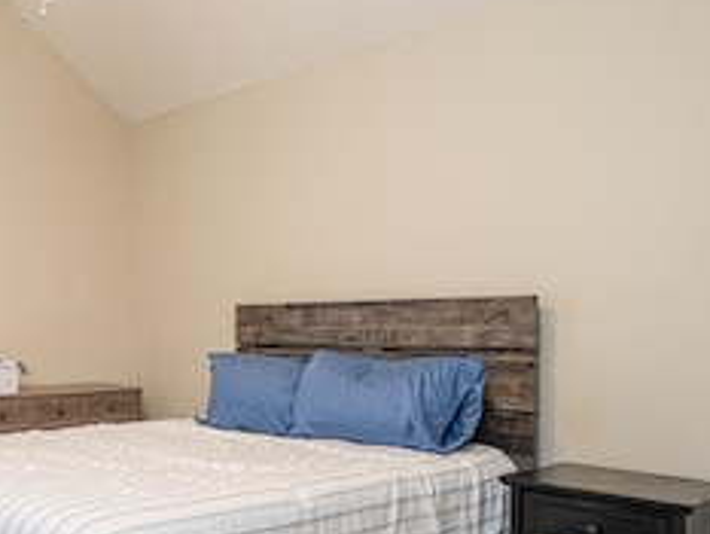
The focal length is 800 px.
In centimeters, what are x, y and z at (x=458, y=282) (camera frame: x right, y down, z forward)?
(41, 8, 378)

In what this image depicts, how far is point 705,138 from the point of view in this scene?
10.6 ft

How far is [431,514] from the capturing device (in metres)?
2.84

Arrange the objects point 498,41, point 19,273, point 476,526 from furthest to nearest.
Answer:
point 19,273 → point 498,41 → point 476,526

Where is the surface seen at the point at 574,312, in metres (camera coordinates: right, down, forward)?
(0.80, 0.19, 3.46)

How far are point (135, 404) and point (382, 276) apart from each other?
69.2 inches

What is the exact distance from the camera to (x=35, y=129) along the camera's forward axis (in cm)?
476

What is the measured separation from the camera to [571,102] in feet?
11.6

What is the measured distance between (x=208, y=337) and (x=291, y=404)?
127 centimetres

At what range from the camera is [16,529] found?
1.93 m

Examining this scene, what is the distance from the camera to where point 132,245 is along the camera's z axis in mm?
5297

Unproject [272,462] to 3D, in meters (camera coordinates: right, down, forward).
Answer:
(-0.31, 0.72, 2.89)

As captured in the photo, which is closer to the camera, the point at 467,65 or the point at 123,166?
the point at 467,65

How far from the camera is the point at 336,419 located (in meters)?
3.45

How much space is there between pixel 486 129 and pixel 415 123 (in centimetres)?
36

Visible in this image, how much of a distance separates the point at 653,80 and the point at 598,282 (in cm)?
75

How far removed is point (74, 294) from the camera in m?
4.90

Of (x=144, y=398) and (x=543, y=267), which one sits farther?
(x=144, y=398)

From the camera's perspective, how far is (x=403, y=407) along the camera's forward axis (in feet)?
10.9

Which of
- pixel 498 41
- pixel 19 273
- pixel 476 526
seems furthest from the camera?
pixel 19 273

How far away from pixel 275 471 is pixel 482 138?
1.80 metres

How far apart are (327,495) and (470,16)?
2.31m

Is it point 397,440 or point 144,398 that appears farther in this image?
point 144,398
